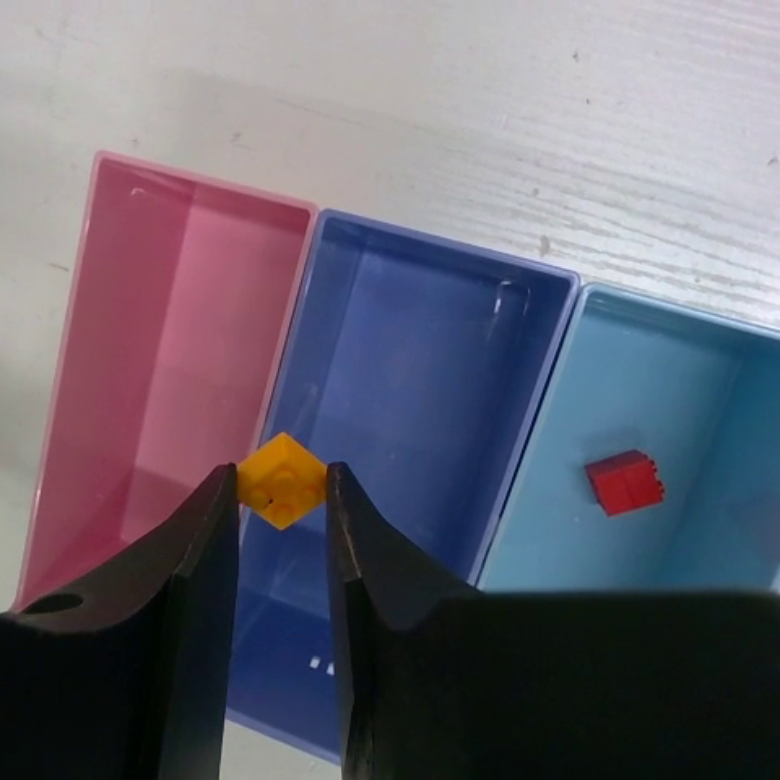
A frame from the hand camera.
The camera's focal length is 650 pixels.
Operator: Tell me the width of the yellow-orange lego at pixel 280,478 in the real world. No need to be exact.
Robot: 2 centimetres.
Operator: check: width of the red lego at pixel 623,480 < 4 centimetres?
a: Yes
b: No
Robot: a
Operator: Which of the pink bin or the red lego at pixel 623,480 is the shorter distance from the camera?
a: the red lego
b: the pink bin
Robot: a
